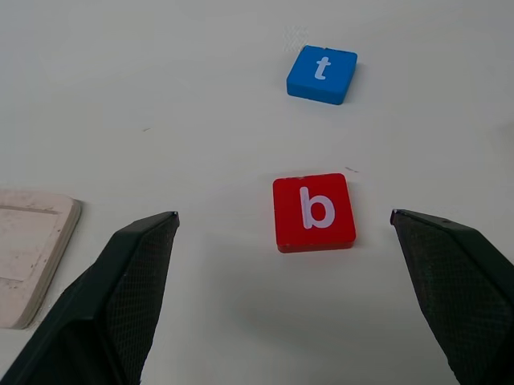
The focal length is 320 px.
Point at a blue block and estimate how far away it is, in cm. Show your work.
Pixel: (320, 76)
Edge pixels: (292, 67), (350, 80)
Apparent size = √((350 − 292)² + (80 − 67)²) = 59 px
Physical size ≈ 3.2 cm
Depth = focal length × physical size / apparent size = 320 × 3.2 / 59 = 17.4 cm
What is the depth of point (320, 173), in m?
0.15
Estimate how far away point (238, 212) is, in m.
0.15
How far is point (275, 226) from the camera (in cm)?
13.3
